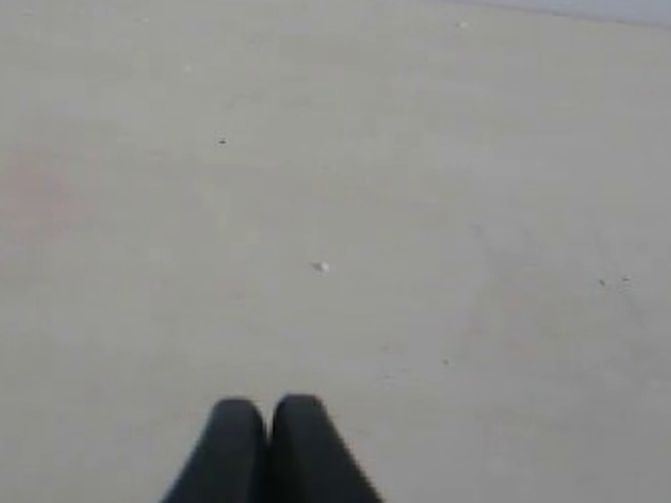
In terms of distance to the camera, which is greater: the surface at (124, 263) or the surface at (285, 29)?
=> The surface at (285, 29) is deeper.
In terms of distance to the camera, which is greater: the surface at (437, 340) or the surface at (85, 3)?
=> The surface at (85, 3) is deeper.
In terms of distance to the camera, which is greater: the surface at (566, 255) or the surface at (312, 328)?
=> The surface at (566, 255) is deeper.
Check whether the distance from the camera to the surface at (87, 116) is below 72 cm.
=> Yes
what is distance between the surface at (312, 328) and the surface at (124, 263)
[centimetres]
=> About 8.5 cm.
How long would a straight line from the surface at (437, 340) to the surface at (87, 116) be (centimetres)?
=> It comes to 22.1 cm.
